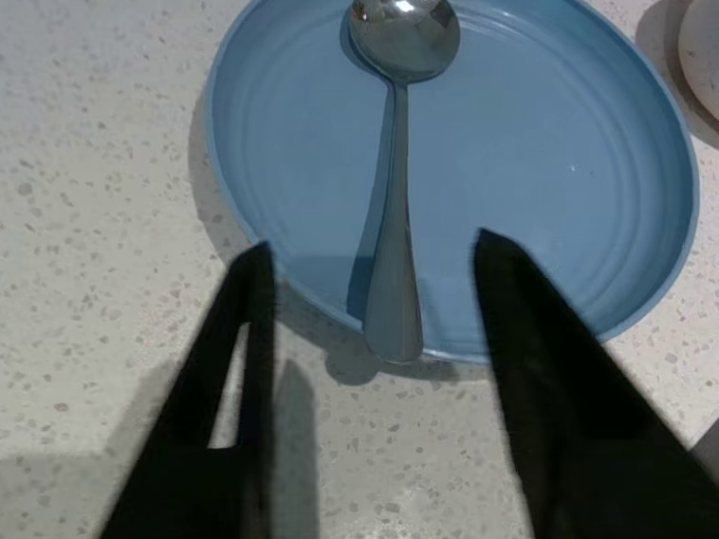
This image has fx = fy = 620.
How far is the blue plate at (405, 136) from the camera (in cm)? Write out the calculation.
Actual size ≈ 19.7 cm
Edge pixels: (213, 63), (692, 246)
Apparent size = √((692 - 213)² + (246 - 63)²) = 513 px
Depth = focal length × actual size / apparent size = 620 × 19.7 / 513 = 23.8 cm
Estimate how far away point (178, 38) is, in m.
0.281
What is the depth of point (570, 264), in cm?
24.6
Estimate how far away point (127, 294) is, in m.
0.228
